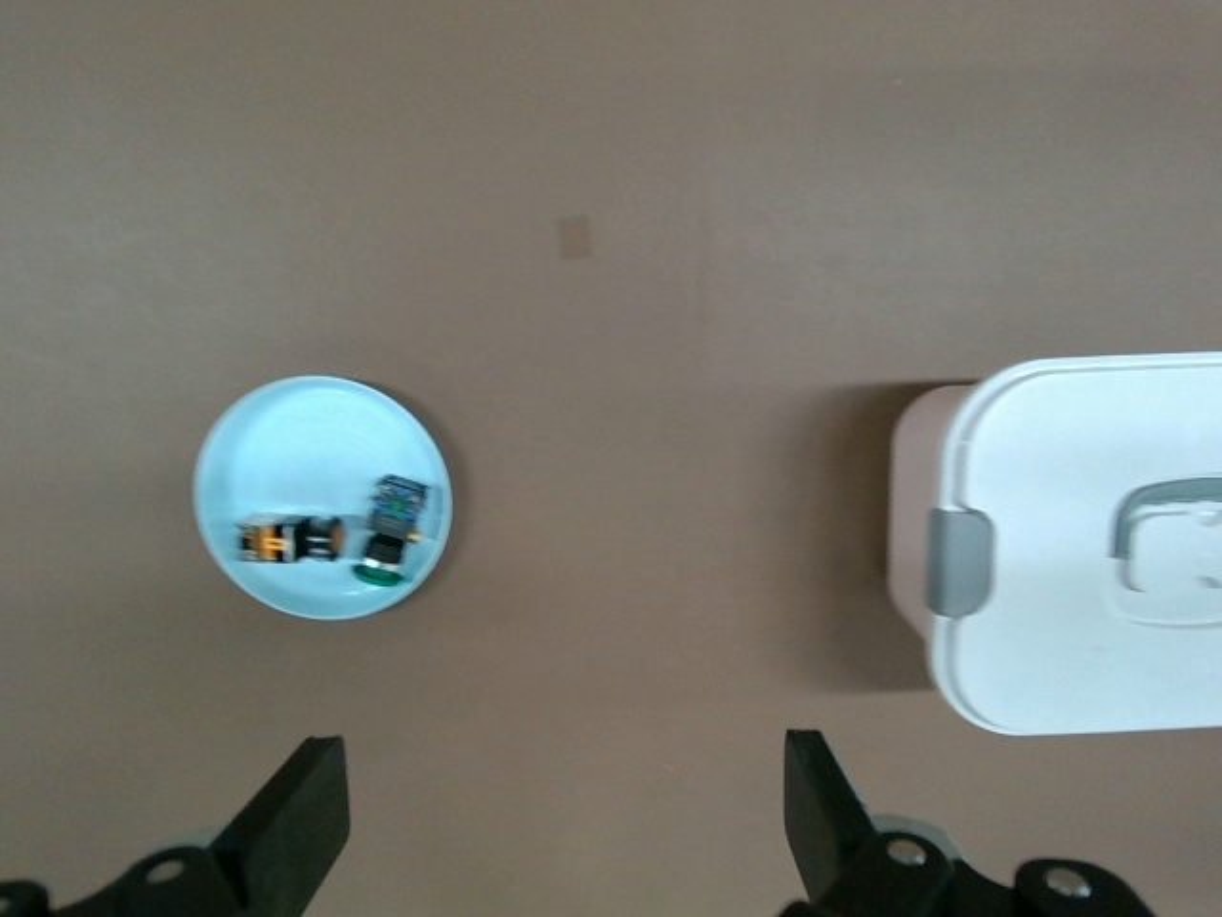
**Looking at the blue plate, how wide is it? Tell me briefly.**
Around 0.187 m, I'd say.

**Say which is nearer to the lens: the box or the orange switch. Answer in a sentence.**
The box is closer.

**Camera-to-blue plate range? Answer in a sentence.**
It's about 0.552 m away.

